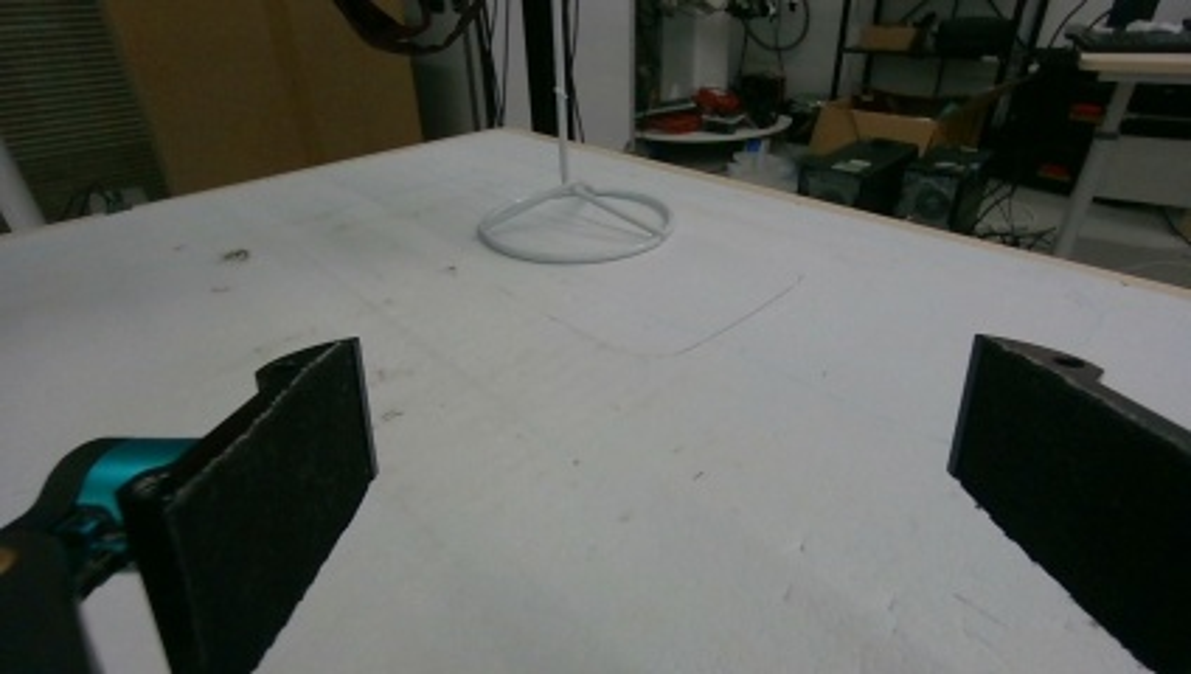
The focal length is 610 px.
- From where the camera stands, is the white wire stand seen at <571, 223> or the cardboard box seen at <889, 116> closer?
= white wire stand
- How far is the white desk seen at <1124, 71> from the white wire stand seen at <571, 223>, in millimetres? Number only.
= 1160
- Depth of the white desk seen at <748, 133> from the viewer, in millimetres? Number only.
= 2659
